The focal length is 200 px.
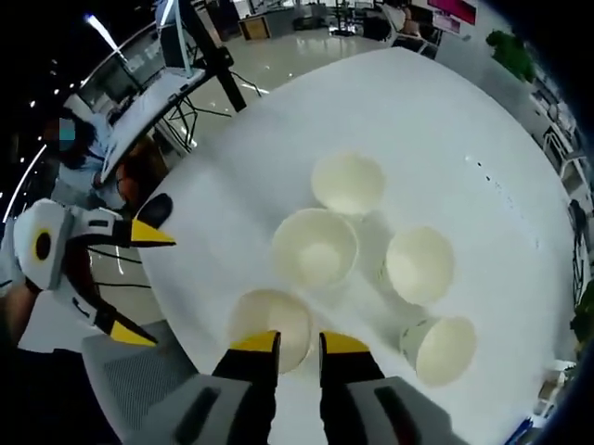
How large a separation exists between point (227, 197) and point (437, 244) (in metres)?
0.292

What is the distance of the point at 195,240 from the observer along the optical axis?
11.07 inches

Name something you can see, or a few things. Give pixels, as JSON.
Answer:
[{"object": "table", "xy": [464, 139]}]

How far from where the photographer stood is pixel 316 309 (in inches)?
8.80

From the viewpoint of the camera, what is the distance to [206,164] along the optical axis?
329 mm

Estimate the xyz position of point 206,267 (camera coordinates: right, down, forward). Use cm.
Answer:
(-13.6, 4.3, 26.4)

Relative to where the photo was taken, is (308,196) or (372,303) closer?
(372,303)

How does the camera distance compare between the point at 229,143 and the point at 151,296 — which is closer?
the point at 229,143

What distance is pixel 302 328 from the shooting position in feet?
0.467

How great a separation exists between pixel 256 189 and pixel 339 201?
158 mm

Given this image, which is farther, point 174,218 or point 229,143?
point 229,143

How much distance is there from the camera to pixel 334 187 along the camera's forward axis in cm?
18.2

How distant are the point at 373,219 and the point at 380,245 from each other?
0.120 ft

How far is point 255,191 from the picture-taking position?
0.287 metres

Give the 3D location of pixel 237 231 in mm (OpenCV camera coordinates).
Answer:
(-88, -11, 272)

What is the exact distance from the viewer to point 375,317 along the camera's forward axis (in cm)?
20.8

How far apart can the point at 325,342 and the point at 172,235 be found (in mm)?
317

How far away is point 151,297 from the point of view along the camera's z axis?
3.200 feet
